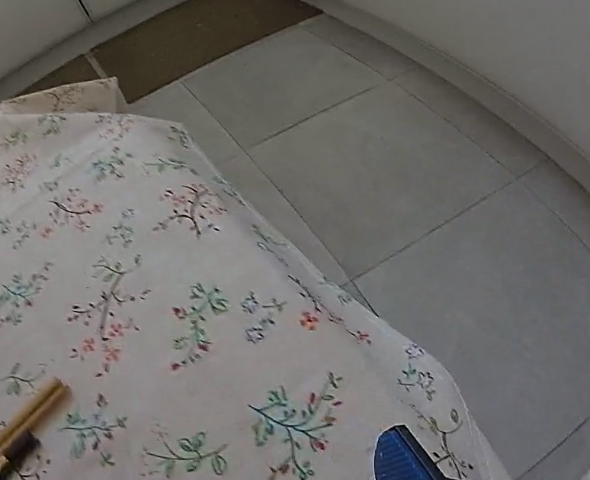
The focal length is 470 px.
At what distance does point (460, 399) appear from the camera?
22.8 cm

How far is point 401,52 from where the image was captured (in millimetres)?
843

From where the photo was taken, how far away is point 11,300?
29.2 centimetres

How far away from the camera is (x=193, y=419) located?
221 millimetres

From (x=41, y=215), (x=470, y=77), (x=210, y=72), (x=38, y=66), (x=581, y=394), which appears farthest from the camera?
(x=38, y=66)

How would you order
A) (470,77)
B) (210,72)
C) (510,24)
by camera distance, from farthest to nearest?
(210,72) > (470,77) > (510,24)

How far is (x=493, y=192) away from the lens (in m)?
0.618

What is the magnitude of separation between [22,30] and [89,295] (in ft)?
3.443

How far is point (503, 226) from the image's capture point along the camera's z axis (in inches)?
22.88

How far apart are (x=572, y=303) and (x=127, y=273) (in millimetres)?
504

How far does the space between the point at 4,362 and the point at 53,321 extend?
46mm

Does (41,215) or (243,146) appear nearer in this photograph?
(41,215)

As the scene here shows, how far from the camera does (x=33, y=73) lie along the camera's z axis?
3.507 feet

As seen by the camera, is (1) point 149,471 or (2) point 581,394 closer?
(1) point 149,471

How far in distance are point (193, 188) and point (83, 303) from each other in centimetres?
11.1

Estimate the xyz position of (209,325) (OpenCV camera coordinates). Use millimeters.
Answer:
(-47, 47, 254)

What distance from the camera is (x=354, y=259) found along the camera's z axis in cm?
58.6

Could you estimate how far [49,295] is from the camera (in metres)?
0.288

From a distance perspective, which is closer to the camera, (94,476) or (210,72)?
(94,476)

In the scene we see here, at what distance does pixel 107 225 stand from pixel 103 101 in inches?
12.37

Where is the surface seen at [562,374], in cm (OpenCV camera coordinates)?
(31.1, 13.3, 45.4)

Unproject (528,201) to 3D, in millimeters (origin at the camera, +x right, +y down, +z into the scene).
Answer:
(330, -62, 599)

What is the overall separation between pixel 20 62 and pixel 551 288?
1.249 metres
